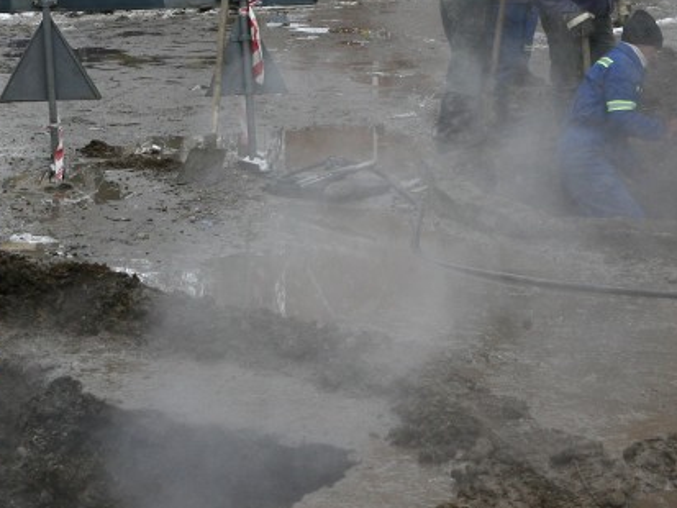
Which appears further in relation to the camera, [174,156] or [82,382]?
[174,156]

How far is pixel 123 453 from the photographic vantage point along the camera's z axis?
5.56 m

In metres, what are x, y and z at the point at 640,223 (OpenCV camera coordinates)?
(1.58, -0.16, 8.39)

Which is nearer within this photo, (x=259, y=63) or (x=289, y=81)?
(x=259, y=63)

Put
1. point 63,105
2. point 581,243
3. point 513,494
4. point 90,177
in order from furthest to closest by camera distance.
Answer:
point 63,105 > point 90,177 > point 581,243 > point 513,494

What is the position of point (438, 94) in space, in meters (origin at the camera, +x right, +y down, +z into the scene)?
(0.83, -1.33, 13.39)

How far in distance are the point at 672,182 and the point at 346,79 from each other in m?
5.45

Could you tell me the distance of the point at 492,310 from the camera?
7.28 meters

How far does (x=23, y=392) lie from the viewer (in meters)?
6.04

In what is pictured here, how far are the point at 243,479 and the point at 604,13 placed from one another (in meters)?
5.82

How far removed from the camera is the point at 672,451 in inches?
214

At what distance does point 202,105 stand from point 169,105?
0.88ft

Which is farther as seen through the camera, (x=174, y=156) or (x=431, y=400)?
(x=174, y=156)

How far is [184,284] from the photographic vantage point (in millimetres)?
7683

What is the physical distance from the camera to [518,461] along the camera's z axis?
5310 millimetres

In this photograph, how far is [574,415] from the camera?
19.3 ft

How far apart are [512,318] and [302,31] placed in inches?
482

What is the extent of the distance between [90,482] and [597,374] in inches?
84.8

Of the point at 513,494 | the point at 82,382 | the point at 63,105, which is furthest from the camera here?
the point at 63,105

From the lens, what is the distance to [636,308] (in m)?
7.31

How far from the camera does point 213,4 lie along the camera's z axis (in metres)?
10.5

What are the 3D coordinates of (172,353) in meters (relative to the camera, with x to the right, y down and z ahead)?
(-0.66, 0.40, 6.61)

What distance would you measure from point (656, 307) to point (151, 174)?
386 centimetres
